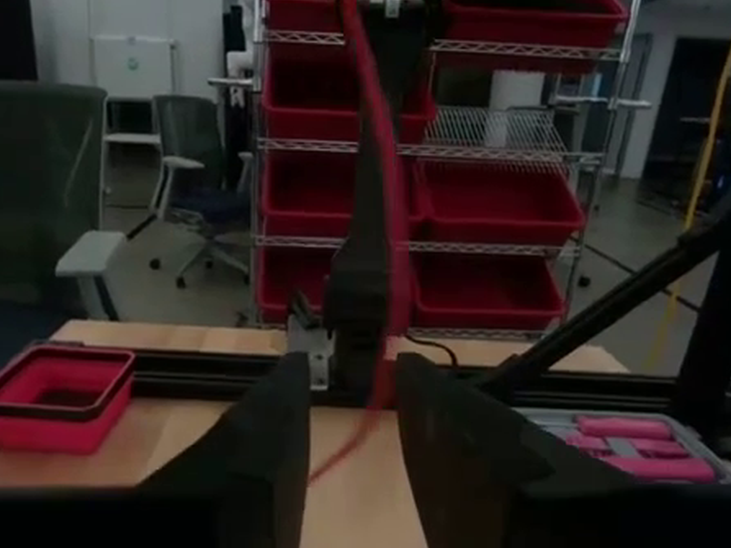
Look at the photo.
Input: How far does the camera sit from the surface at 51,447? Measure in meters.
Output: ~0.435 m
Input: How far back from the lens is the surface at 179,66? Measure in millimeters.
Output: ~4091 mm
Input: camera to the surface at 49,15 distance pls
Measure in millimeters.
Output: ~3913 mm
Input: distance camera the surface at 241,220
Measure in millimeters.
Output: ~2940 mm
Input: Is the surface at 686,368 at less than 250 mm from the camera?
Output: nope
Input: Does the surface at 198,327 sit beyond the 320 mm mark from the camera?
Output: yep
